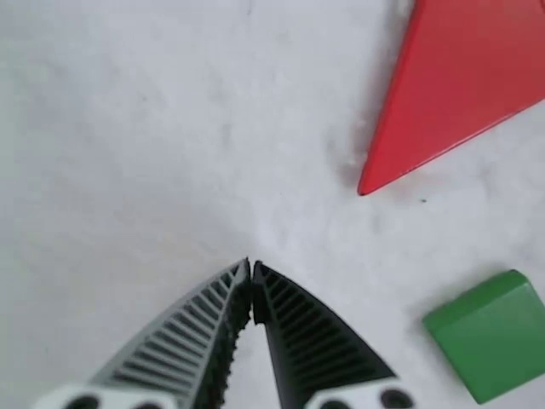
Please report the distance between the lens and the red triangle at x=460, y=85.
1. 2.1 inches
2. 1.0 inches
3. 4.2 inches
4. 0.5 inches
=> 3
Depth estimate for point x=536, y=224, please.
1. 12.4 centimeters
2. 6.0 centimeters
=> 1
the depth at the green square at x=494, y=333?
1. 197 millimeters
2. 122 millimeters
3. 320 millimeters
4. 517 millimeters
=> 2
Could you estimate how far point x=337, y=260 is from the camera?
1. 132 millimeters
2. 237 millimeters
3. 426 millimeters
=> 1
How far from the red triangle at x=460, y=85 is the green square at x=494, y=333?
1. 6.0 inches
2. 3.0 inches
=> 2
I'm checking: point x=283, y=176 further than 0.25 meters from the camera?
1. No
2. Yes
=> 1
